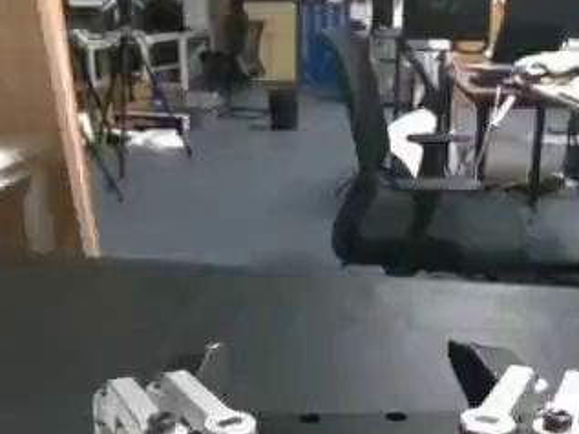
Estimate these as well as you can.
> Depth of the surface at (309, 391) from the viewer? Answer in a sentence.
The surface at (309, 391) appears at a camera distance of 0.42 m.
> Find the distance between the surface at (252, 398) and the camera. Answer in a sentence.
Relative to the camera, the surface at (252, 398) sits at a depth of 0.42 m.
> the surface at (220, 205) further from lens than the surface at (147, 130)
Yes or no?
no
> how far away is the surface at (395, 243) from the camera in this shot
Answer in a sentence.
In camera coordinates, the surface at (395, 243) has a depth of 1.58 m.
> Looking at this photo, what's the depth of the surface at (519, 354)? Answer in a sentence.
The distance between the lens and the surface at (519, 354) is 0.46 m.
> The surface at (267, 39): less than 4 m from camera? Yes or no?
no
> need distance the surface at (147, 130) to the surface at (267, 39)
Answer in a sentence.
The surface at (147, 130) and the surface at (267, 39) sit about 2.19 m from each other.
